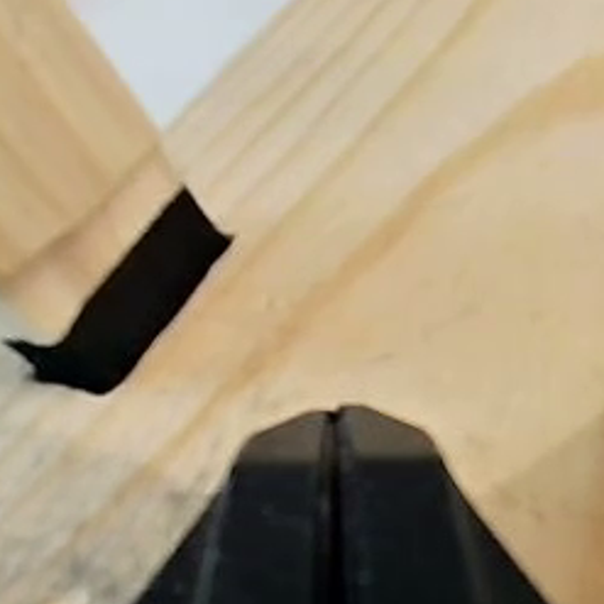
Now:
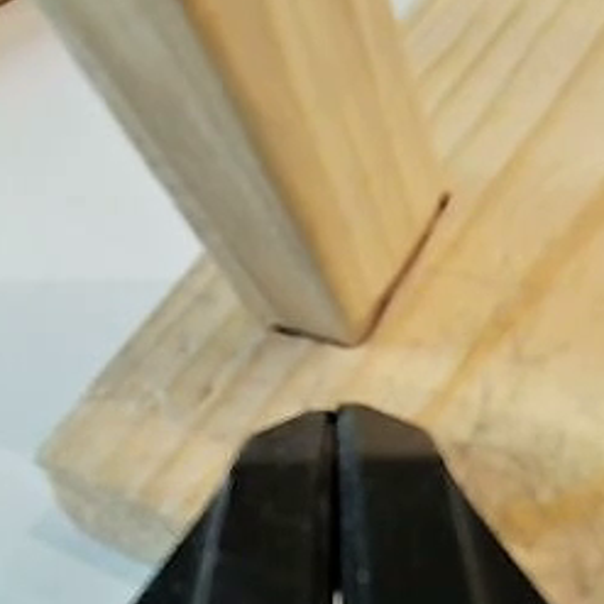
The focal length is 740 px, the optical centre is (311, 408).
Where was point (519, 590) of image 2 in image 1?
on the gripper
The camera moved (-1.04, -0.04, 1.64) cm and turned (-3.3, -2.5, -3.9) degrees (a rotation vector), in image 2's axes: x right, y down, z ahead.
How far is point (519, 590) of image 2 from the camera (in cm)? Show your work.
Same point in image 1: it moves with the camera, so can't triangulate
Depth ≈ 6.5 cm
